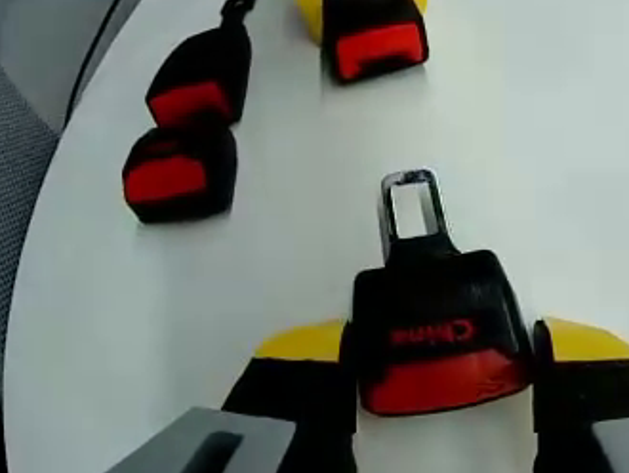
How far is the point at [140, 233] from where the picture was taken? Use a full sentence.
The range from the camera to the point at [140, 233] is 189 millimetres.
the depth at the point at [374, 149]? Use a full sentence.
The distance from the camera to the point at [374, 149] is 174 millimetres.
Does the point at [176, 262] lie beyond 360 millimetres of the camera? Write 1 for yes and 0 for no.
0
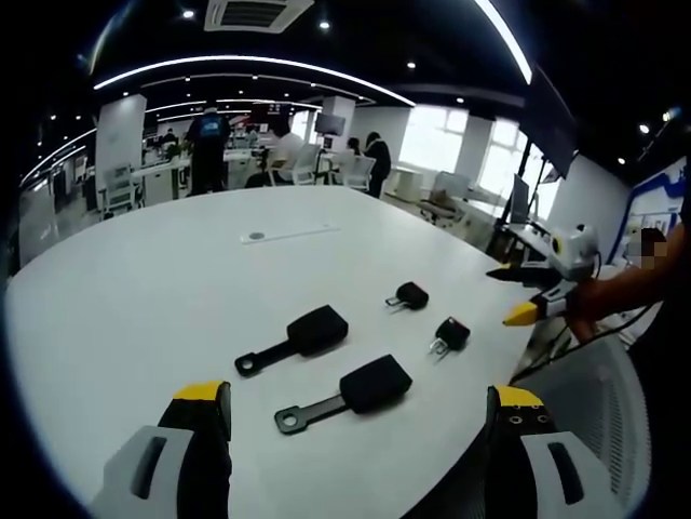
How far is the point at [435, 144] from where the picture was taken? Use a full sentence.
The range from the camera to the point at [435, 144] is 4614 millimetres.
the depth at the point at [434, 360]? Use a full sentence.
The distance from the camera to the point at [434, 360] is 309 millimetres.
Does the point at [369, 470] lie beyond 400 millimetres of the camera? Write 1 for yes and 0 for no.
0
